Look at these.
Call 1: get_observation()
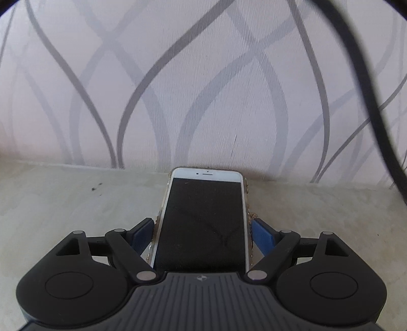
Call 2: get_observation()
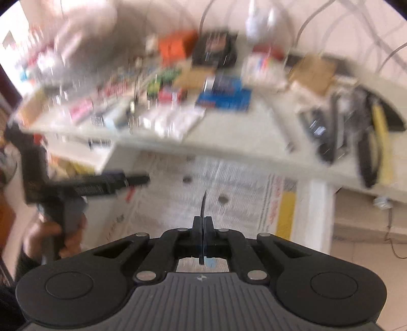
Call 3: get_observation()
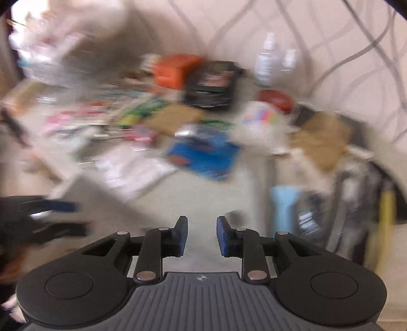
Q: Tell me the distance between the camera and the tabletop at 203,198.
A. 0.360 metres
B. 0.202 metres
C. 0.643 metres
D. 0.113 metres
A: B.
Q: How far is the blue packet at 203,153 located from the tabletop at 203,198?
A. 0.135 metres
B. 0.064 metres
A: B.
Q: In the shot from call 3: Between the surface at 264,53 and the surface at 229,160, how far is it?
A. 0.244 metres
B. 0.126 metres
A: A.
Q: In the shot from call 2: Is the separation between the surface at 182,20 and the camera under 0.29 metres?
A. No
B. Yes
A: A.
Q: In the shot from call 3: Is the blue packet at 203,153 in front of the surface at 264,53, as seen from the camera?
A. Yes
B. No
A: A.
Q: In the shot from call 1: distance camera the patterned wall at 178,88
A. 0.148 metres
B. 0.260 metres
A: A.
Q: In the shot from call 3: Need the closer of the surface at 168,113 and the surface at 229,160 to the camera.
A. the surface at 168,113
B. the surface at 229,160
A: B.
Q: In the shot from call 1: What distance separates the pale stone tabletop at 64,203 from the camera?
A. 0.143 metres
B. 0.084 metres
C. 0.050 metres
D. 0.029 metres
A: A.
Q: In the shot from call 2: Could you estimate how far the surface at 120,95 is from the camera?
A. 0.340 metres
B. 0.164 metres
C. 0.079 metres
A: A.
